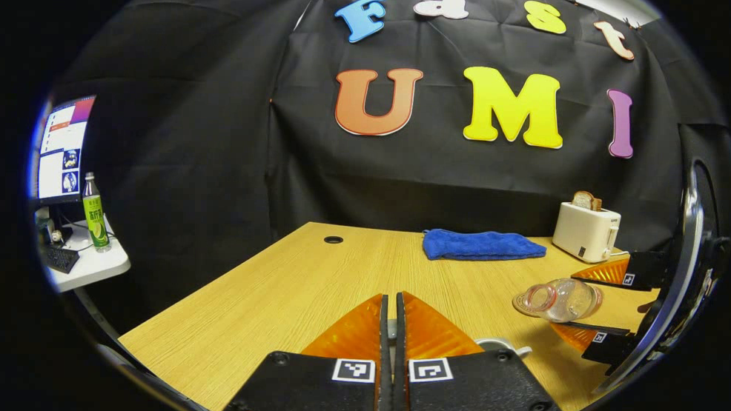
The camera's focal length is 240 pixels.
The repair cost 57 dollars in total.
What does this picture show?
A gripper with orange fingers faces a wooden table with a few household items on it, in front of a black curtain decorated with colourful letters.
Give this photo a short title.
Gripper at a wooden table
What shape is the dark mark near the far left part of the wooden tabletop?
It looks like an oval.
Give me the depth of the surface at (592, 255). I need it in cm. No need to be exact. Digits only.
38
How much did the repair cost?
57 dollars
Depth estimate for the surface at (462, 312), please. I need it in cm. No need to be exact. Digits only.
31
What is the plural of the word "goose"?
Geese
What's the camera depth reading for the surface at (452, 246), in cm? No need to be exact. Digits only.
54
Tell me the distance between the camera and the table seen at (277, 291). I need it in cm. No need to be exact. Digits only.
35
